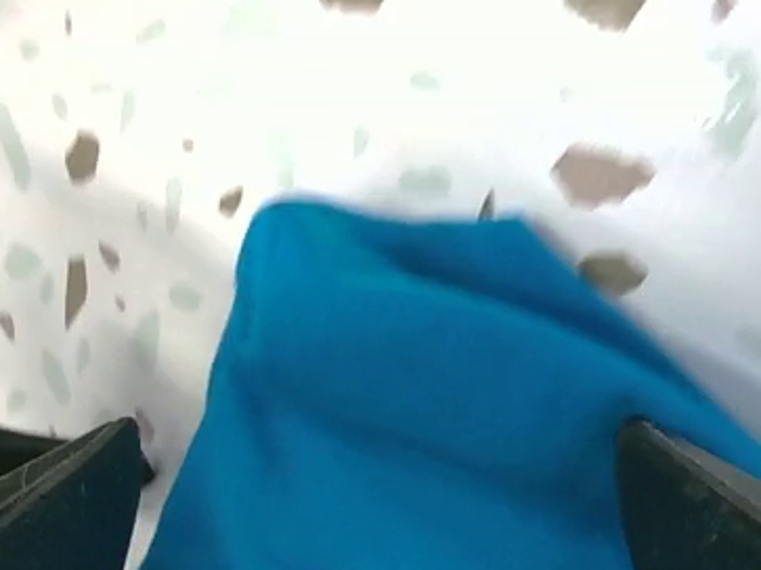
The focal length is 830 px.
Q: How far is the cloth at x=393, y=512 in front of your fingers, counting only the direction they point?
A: 0.7 cm
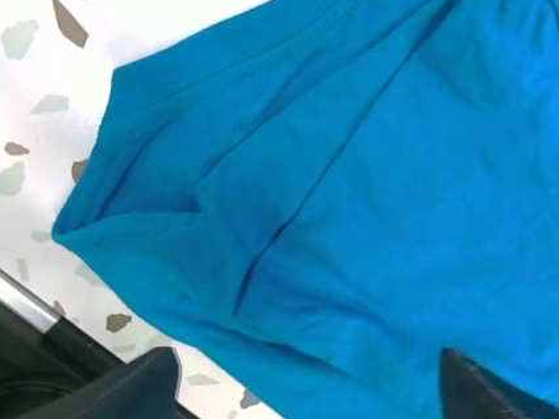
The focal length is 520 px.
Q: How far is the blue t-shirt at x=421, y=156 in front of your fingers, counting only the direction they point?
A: 10.6 cm
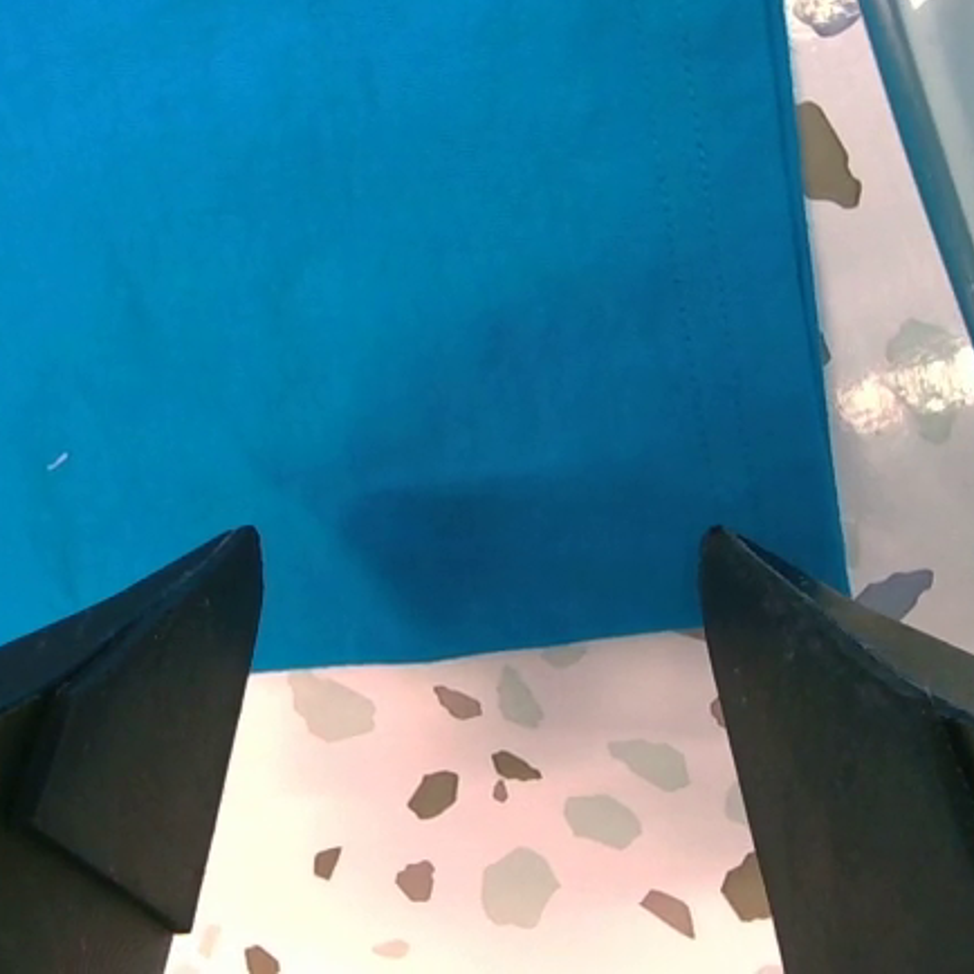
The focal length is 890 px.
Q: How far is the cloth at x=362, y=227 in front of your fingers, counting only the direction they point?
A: 4.9 cm
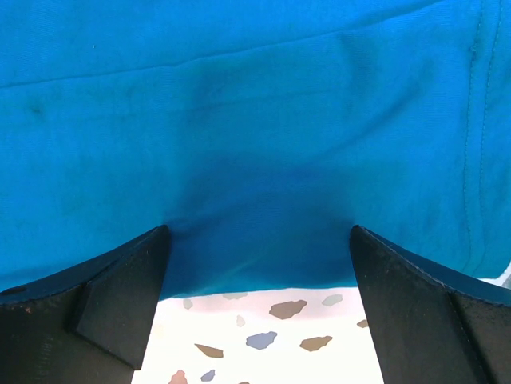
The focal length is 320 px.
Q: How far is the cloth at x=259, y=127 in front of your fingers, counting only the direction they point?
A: 3.0 cm
